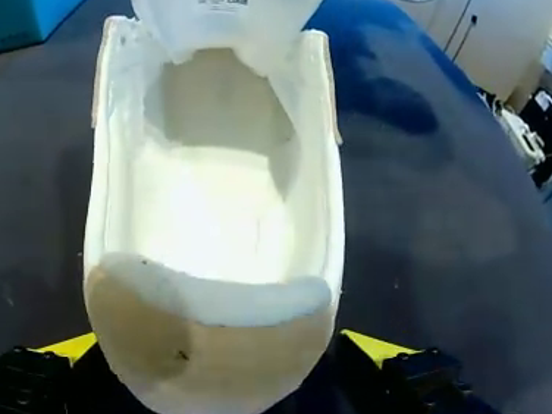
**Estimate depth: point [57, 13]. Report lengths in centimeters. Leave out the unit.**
28.6

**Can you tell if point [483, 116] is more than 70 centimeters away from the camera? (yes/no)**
no

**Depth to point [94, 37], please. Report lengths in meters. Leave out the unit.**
0.285

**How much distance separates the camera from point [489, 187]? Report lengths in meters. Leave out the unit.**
0.273

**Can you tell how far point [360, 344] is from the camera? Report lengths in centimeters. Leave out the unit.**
8.9

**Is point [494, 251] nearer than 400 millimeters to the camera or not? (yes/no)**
yes

